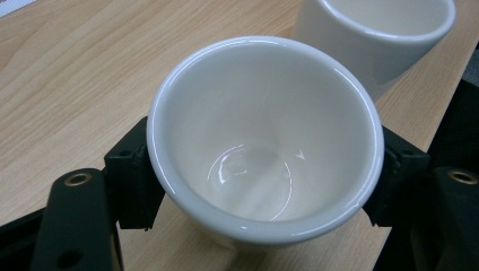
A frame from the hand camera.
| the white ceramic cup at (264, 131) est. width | 7 cm |
